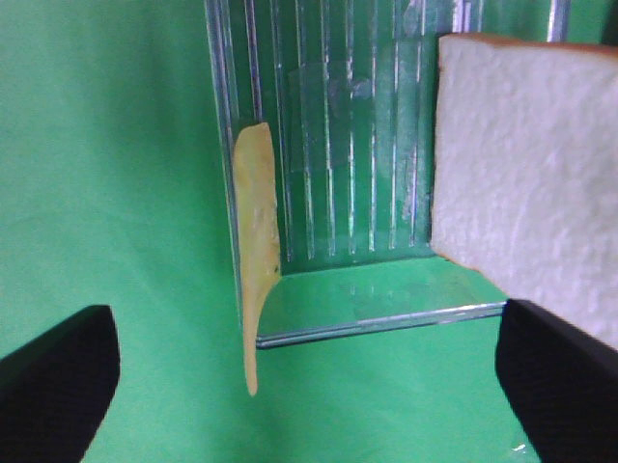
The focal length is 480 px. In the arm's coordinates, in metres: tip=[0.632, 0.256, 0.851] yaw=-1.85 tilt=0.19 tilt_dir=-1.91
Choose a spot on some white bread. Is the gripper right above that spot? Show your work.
White bread: pixel (524, 212)
Going straight down, the gripper lands at: (264, 204)
Error right in the picture ≈ 0.094 m
Error up in the picture ≈ 0.008 m
Picture right, in the arm's axes = (cos(yaw), sin(yaw)) = (cos(-1.85), sin(-1.85)) = (-0.276, -0.961)
Picture up, in the arm's axes = (-sin(yaw), cos(yaw)) = (0.961, -0.276)
Move = error right * picture right + error up * picture up = 0.094 * (-0.276, -0.961) + 0.008 * (0.961, -0.276) = (-0.018, -0.093) m
Goal = tip + move = (0.632, 0.256) + (-0.018, -0.093) = (0.614, 0.163) m
Length of the move = sqrt((-0.018)^2 + (-0.093)^2) = 0.095 m
Lined up (within 0.02 m)? 0.095 >= 0.02, so no
